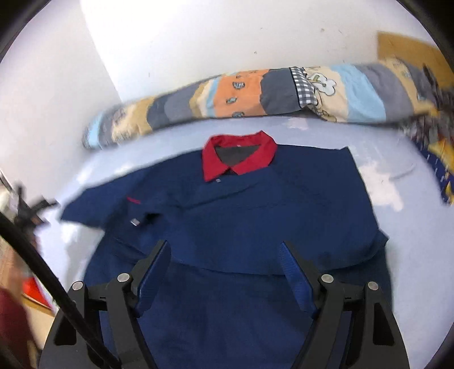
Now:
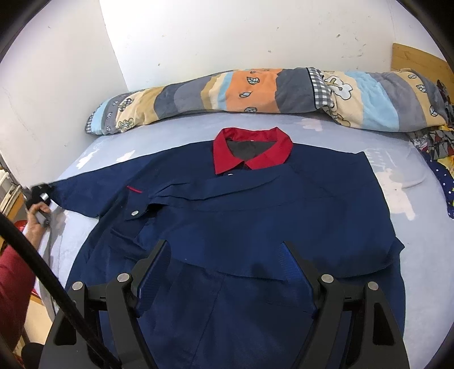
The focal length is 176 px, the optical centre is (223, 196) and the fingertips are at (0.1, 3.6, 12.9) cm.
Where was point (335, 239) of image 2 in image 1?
[318, 235]
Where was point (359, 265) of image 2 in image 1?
[343, 258]
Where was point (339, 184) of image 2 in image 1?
[322, 182]
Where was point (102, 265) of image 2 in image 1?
[108, 270]
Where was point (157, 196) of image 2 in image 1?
[153, 206]
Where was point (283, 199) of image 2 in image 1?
[267, 200]
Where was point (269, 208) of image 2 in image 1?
[254, 209]
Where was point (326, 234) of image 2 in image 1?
[310, 231]
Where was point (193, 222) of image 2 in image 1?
[187, 227]
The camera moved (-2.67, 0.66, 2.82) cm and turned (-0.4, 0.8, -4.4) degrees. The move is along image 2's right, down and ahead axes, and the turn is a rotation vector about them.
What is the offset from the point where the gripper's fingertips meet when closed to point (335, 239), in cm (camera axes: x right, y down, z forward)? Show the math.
Same point in image 1: (318, 235)
Lens distortion: too large to triangulate
Depth by eye ≈ 20.7 cm
Right of the camera ≈ 16.0 cm
Down from the camera ≈ 6.2 cm
From the fingertips = (right, down, depth) - fingertips = (16.0, 6.2, 20.7) - (0.1, 3.6, 12.9) = (15.9, 2.6, 7.8) cm
Between the fingers? no
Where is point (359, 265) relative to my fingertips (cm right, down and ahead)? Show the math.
Same point in image 1: (343, 258)
Lens distortion: too large to triangulate
Depth by eye ≈ 17.0 cm
Right of the camera ≈ 18.4 cm
Down from the camera ≈ 9.3 cm
From the fingertips = (right, down, depth) - fingertips = (18.4, 9.3, 17.0) - (0.1, 3.6, 12.9) = (18.3, 5.7, 4.1) cm
Between the fingers? no
